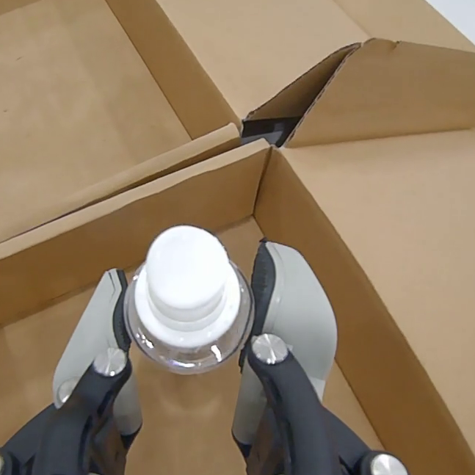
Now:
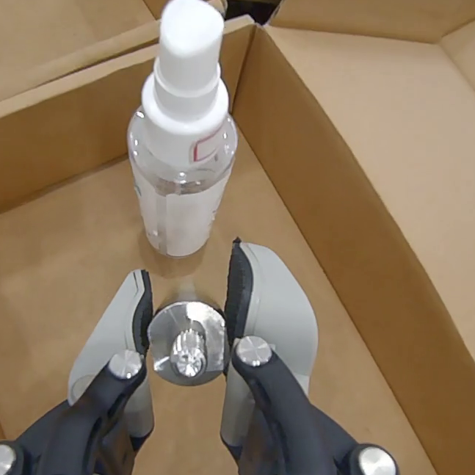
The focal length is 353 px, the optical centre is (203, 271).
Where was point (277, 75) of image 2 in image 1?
[295, 194]
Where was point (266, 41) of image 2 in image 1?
[282, 164]
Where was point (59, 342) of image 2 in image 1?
hidden
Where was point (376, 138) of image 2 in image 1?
[399, 260]
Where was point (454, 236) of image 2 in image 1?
out of view
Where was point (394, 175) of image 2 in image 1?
[419, 304]
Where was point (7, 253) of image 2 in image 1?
[31, 357]
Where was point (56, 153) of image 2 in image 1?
[78, 267]
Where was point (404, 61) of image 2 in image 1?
[434, 158]
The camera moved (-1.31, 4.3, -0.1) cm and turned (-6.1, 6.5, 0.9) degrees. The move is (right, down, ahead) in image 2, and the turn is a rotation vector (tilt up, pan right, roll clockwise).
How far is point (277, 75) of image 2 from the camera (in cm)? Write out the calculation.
Same point in image 1: (295, 194)
Lens distortion: small
Without the rotation = (295, 194) rotated by (6.1, -6.5, -0.9) degrees = (254, 155)
Shift in y = 155 − 75 = 80 px
Pixels from centre = 155 − 271 = -116 px
Depth = (focal length × move down − pixels from centre × move ahead) / shift = (353 × 4.3 − (-116) × (-0.1)) / 80 = (1517.9 − 11.6) / 80 = 1506.3 / 80 = 18.8 cm
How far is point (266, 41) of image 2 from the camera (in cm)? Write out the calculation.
Same point in image 1: (282, 164)
Lens distortion: too large to triangulate
Estimated depth ≈ 17.7 cm
